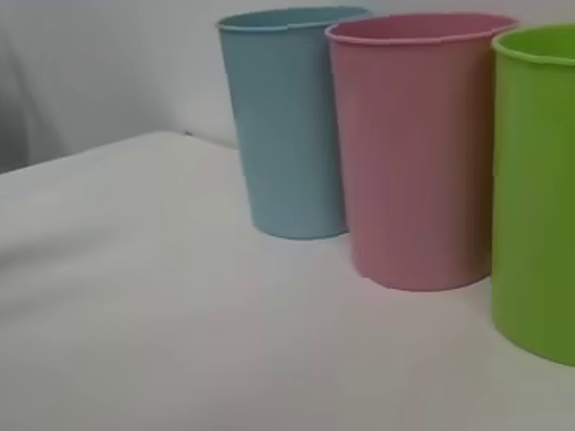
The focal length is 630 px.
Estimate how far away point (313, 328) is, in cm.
53.4
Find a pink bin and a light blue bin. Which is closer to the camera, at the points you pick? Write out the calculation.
Pink bin: pixel (417, 158), depth ≈ 50.9 cm
Light blue bin: pixel (293, 126), depth ≈ 62.1 cm
Depths: 50.9 < 62.1
Answer: pink bin
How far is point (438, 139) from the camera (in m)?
0.50
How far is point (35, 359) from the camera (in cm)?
52.1
